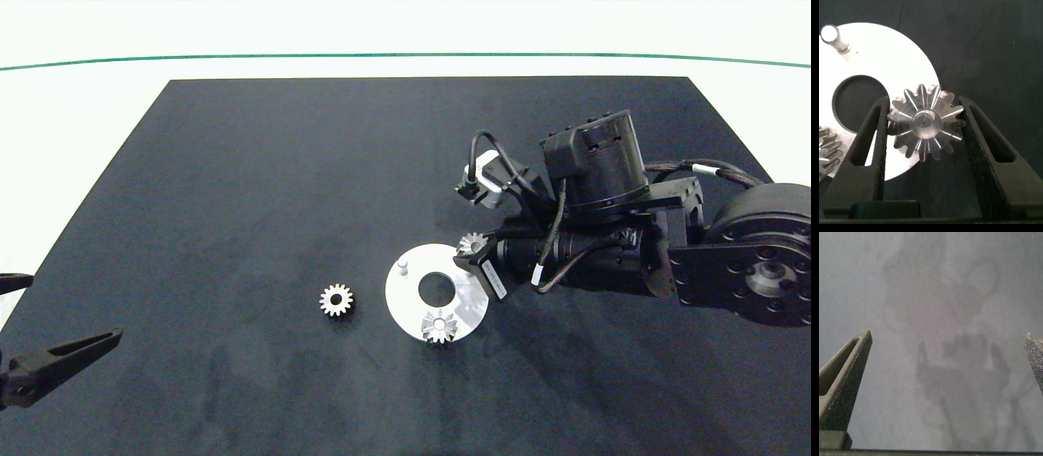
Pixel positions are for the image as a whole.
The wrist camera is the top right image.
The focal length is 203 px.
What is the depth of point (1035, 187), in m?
0.066
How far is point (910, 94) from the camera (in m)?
0.106
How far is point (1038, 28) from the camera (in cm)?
17.0
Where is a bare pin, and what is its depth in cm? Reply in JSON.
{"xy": [829, 32], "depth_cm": 14.6}
